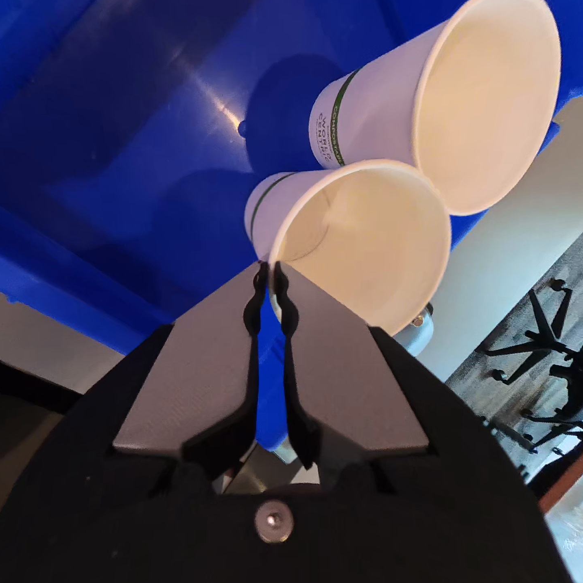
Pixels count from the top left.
> Which of these two is further from the camera: point (x=130, y=579), point (x=396, y=164)?
Point (x=396, y=164).
> Distance between point (x=506, y=289) and point (x=357, y=549) please
(Unit: cm)
Roughly 45.1 cm.
> Distance from camera to point (x=67, y=130): does it exceed 12 cm?
Yes.
> Say how far point (x=162, y=123) is from point (x=364, y=485). (Unit: cm)
Roughly 20.7 cm.
> I'm wondering how far point (x=396, y=164) is from point (x=130, y=579). (Unit: cm)
Roughly 14.1 cm.
> Does point (x=162, y=123) appear deeper in the image than point (x=364, y=485)?
Yes.
